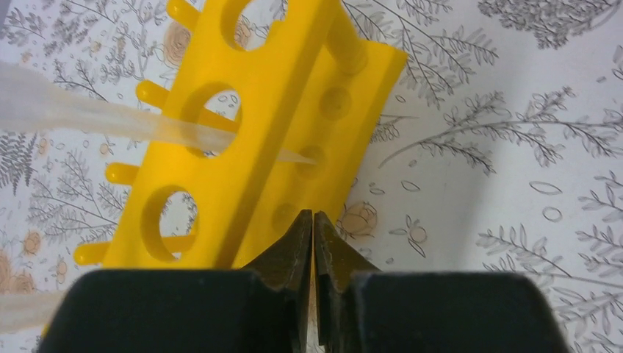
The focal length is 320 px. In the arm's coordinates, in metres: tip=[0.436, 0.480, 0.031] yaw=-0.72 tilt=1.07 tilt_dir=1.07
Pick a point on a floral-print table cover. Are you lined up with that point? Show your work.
Floral-print table cover: pixel (487, 193)
Where the gripper would land if lowered straight down: (312, 219)
Error right in the image ≈ 0.077 m
Error up in the image ≈ 0.011 m
Image right, in the arm's axes = (cos(yaw), sin(yaw)) = (cos(-0.72), sin(-0.72)) = (0.752, -0.659)
Image up, in the arm's axes = (-sin(yaw), cos(yaw)) = (0.659, 0.752)
Move = error right × image right + error up × image up = 0.077 × (0.752, -0.659) + 0.011 × (0.659, 0.752) = (0.065, -0.042) m
Target = tip + move = (0.436, 0.480) + (0.065, -0.042) = (0.501, 0.438) m
Distance to move = √(0.065² + (-0.042)²) = 0.077 m
Lined up (within 0.02 m)? 0.077 ≥ 0.02, so no
